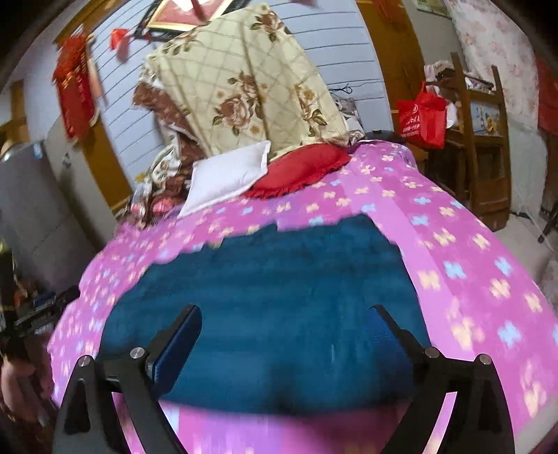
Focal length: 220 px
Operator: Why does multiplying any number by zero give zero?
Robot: Because taking zero groups of any number leaves you with nothing at all.
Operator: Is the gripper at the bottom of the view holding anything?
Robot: Nothing, its jaws look open and empty
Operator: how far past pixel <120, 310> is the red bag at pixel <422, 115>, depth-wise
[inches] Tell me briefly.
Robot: Just about 15.3 in.
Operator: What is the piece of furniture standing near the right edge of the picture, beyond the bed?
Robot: It is a wooden chair.
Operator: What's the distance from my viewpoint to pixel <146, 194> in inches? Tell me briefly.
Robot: Looks like 39.9 in.
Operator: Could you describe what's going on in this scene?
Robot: A bedroom is seen from above the foot of a bed with a pink flowered cover, where a dark teal piece of fabric is spread out. Pillows and a cream blanket with brown flowers are piled at the far end, and a chair with things on it stands to the right. Black gripper jaws reach in from the bottom, and a hand with another dark device shows at the left edge.
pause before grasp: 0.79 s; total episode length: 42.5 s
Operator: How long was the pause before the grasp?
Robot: 0.79 s
